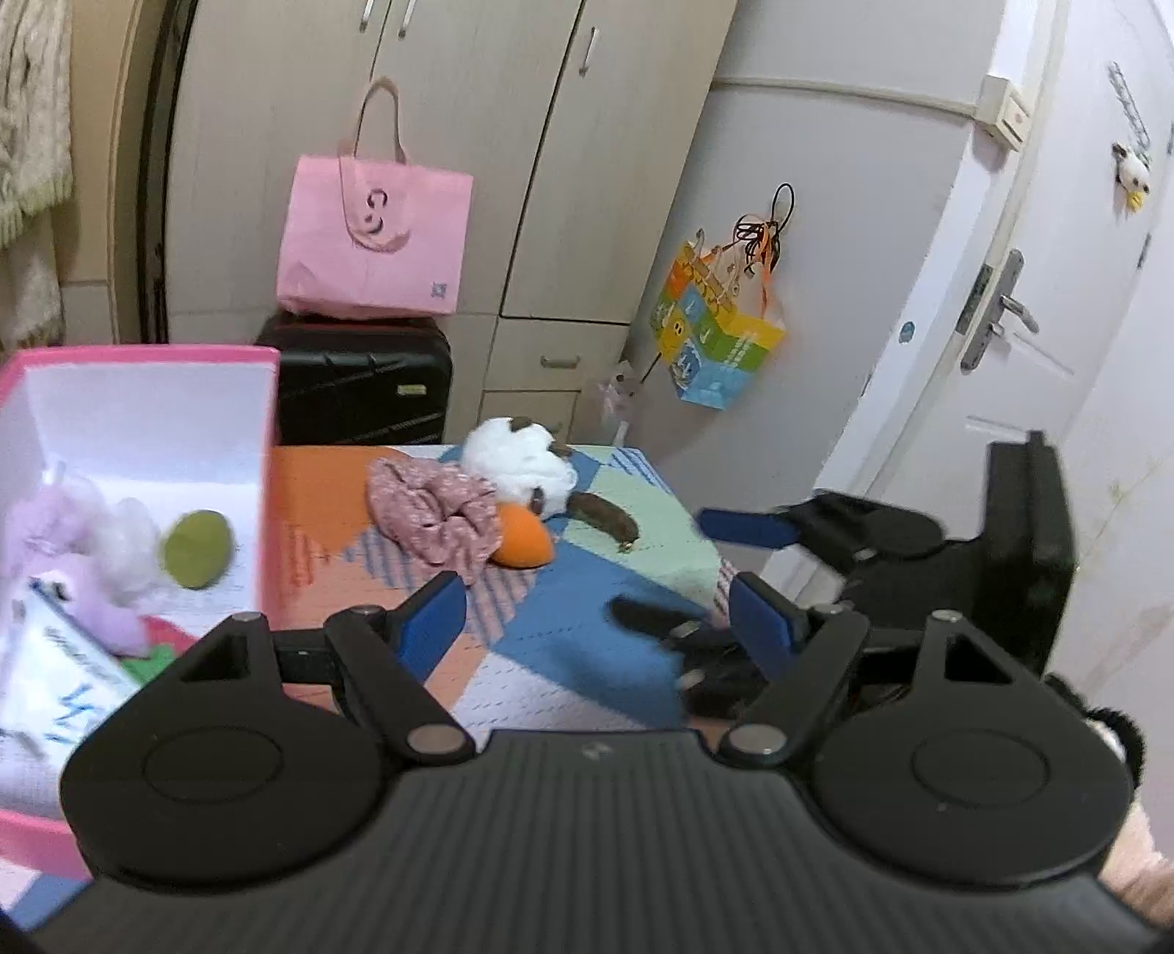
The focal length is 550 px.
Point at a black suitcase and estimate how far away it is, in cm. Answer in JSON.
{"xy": [356, 382], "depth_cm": 83.3}
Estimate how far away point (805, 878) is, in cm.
3.7
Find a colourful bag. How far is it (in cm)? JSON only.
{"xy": [711, 339], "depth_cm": 90.0}
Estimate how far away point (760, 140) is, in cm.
93.9
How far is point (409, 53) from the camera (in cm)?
72.9
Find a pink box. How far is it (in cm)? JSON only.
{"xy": [165, 425], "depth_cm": 28.6}
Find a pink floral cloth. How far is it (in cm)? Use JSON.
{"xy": [438, 511], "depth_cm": 34.5}
